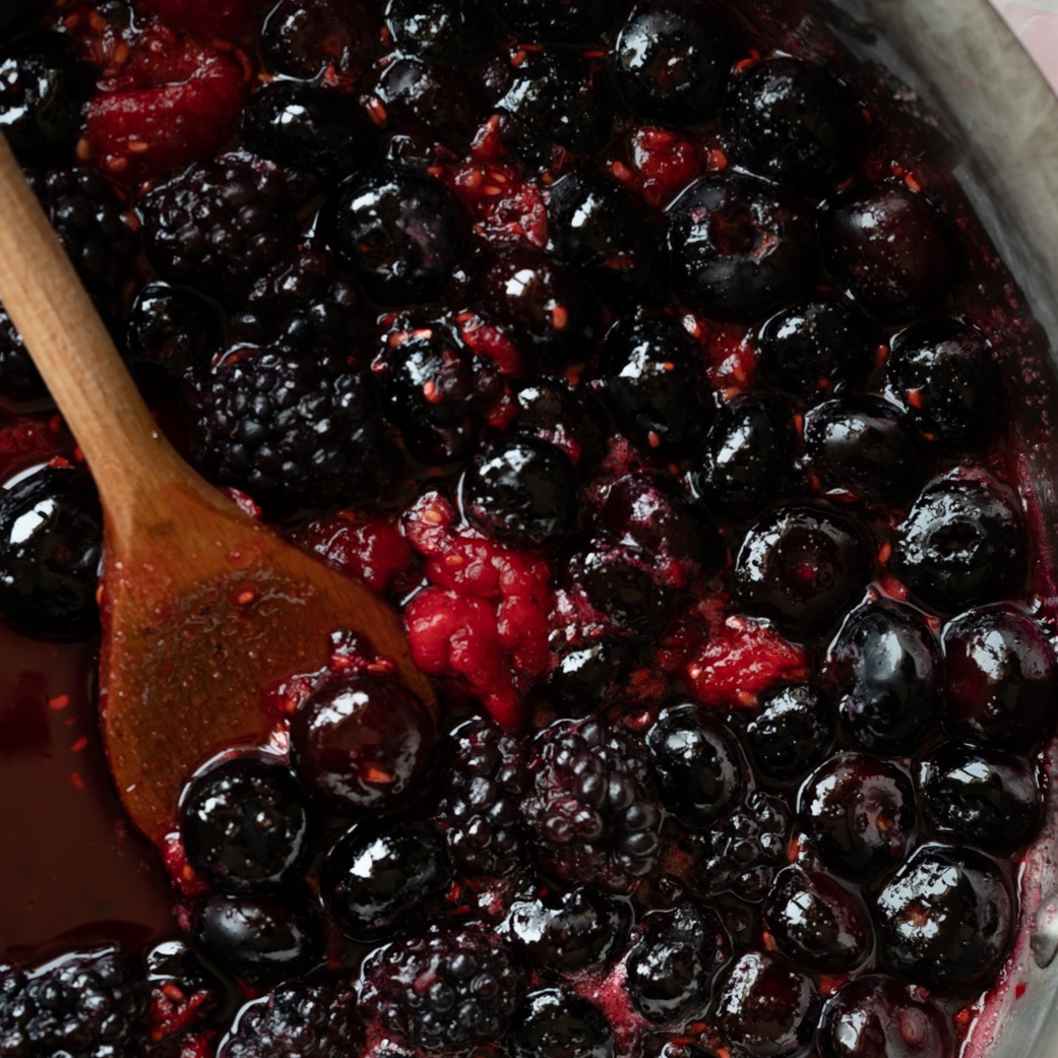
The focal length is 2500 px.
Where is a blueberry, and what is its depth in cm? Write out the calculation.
Position in the image: (45, 553)
Edge pixels: (41, 468), (51, 640)
Size in pixels = √((51 − 41)² + (640 − 468)²) = 172 px
Physical size ≈ 2.0 cm
Depth = focal length × physical size / size in pixels = 2500 × 2.0 / 172 = 29.1 cm
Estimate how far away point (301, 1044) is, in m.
0.287
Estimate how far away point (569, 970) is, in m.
0.295
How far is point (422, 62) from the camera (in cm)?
29.6
